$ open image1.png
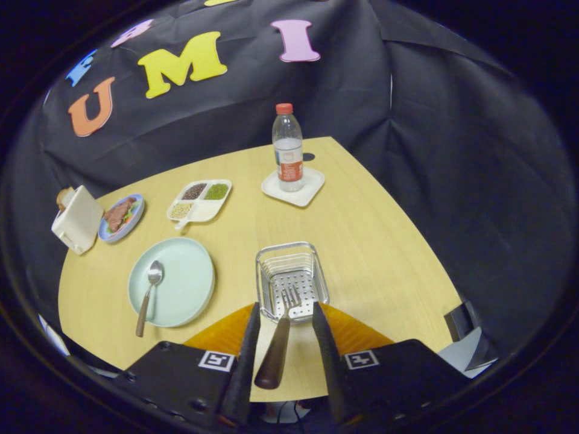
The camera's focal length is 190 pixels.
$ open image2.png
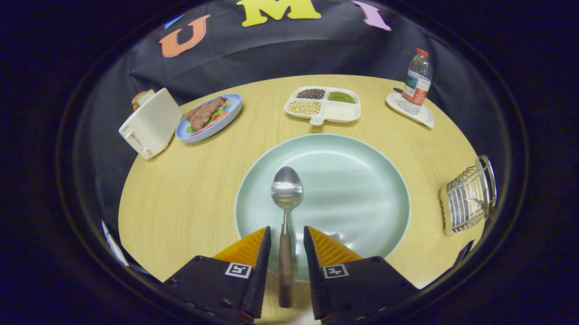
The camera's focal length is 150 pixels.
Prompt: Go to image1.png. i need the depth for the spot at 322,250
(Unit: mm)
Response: Approximately 330 mm.

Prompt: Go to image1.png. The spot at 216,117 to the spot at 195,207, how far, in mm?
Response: About 500 mm.

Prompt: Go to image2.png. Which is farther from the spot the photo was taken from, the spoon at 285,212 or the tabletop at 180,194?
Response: The tabletop.

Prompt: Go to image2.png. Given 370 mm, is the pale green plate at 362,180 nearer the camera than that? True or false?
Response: true

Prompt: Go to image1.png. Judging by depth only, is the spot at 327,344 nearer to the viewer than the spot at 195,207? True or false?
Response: true

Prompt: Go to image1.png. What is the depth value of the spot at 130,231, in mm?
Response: Close to 403 mm.

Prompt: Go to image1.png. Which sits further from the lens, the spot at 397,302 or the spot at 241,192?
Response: Probably the spot at 241,192.

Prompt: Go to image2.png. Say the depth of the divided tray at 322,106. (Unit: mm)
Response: It's 268 mm away.

